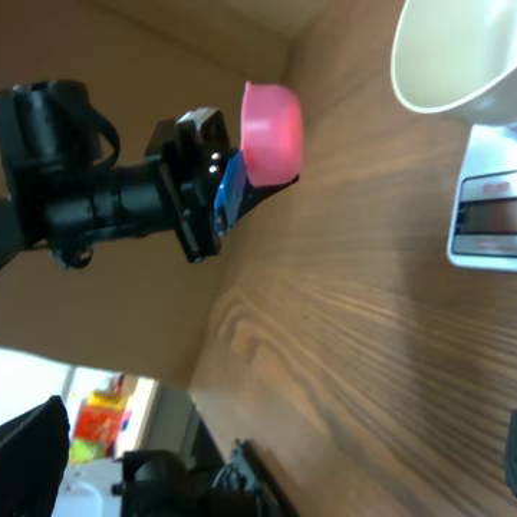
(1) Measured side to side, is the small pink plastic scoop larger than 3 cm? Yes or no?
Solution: Yes
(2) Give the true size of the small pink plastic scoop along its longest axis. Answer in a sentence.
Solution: The estimate for the length of the small pink plastic scoop is 6.8 cm.
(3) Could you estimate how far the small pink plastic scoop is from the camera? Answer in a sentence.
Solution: Looking through the camera, the small pink plastic scoop is about 30.9 cm away.
